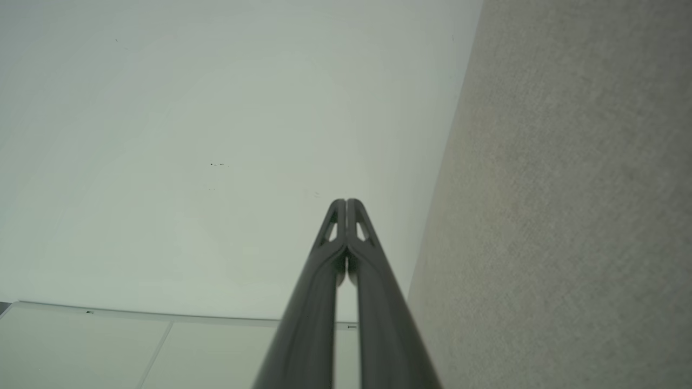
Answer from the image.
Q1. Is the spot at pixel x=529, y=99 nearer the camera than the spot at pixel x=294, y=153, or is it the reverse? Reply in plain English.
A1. That would be the spot at pixel x=529, y=99.

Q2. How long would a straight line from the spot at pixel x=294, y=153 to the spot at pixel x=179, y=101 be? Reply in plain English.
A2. The distance is about 244 millimetres.

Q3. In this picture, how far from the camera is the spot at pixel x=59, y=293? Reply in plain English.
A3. It's about 764 millimetres away.

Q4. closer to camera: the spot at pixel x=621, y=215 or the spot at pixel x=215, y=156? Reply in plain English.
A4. the spot at pixel x=621, y=215

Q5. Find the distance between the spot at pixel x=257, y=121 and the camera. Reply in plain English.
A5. 533 millimetres or so.

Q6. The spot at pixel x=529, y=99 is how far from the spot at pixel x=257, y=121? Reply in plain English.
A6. Looks like 469 millimetres.

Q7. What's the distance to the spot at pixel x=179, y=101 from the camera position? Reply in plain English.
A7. Estimated at 515 millimetres.

